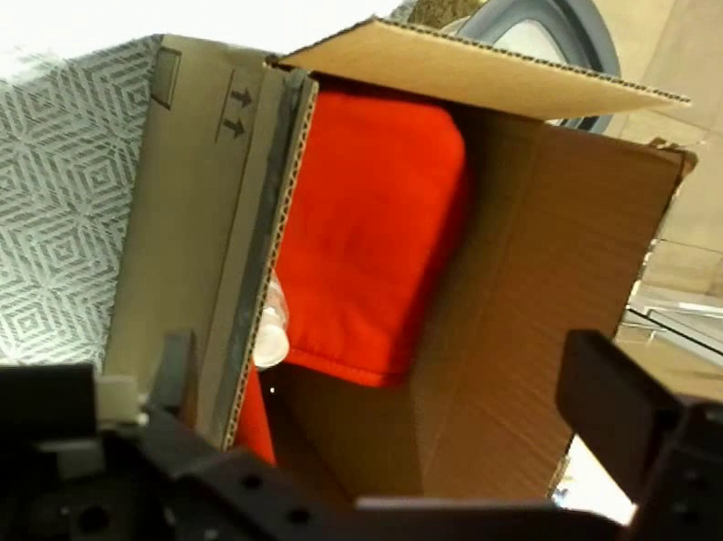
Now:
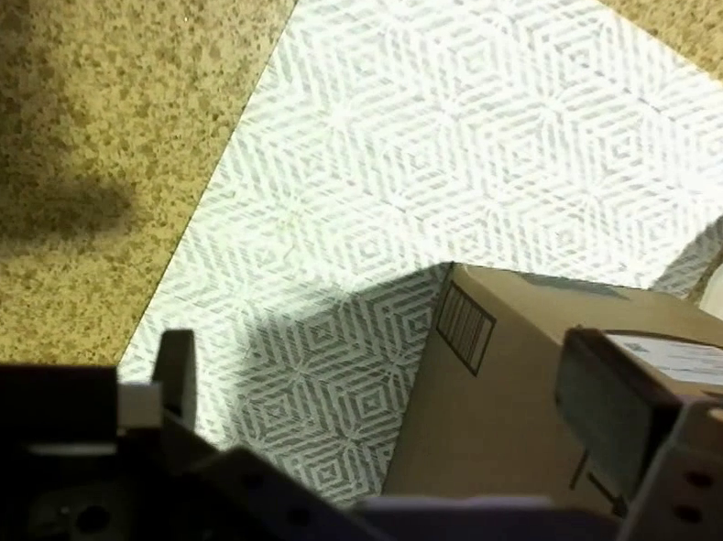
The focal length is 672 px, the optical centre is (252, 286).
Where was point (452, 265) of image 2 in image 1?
[163, 36]
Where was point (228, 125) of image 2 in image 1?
out of view
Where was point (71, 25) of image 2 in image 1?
out of view
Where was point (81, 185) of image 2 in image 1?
out of view
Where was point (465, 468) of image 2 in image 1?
[165, 194]
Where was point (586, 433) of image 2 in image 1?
on the gripper
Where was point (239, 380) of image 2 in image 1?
out of view
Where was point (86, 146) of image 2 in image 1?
out of view
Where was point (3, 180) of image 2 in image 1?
out of view
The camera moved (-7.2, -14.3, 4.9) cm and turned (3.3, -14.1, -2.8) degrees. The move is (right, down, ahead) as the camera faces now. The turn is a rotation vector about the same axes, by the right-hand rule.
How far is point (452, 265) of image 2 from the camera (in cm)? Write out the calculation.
In image 1: (163, 36)
Lens distortion: small
With the camera's turn undone = (163, 36) rotated by (-3.3, 14.1, 2.8) degrees = (341, 79)
Disparity in y = 79 - 265 = -186 px
Pixels from centre = 79 - 286 = -207 px
Depth = (focal length · move down - pixels from centre · move ahead) / disparity = (672 · (-14.3) - (-207) · 4.9) / (-186) = (-9609.6 - (-1014.3)) / (-186) = -8595.3 / (-186) = 46.2 cm
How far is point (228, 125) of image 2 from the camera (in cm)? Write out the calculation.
In image 1: out of view, so can't triangulate
Estimated depth ≈ 41.7 cm
